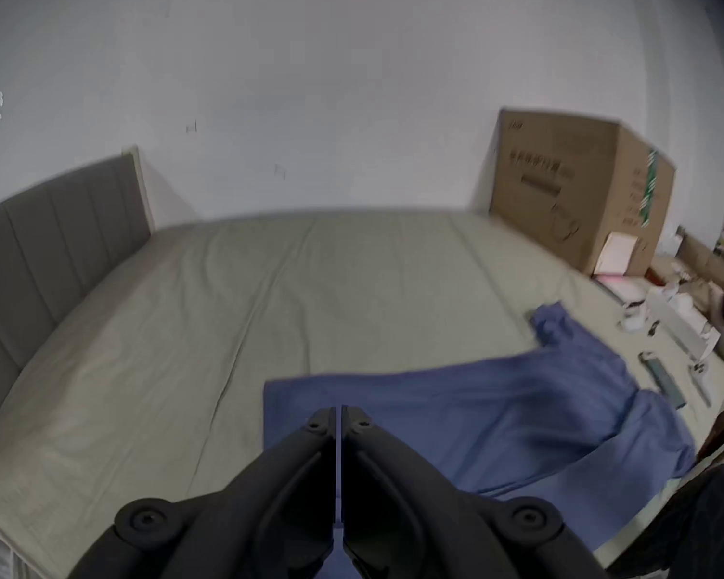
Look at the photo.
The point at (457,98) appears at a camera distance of 90 centimeters.
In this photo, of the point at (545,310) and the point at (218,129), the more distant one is the point at (218,129).
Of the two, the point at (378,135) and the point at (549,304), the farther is the point at (378,135).
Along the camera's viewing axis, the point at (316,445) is 8 centimeters out.
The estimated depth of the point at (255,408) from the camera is 30 centimeters.
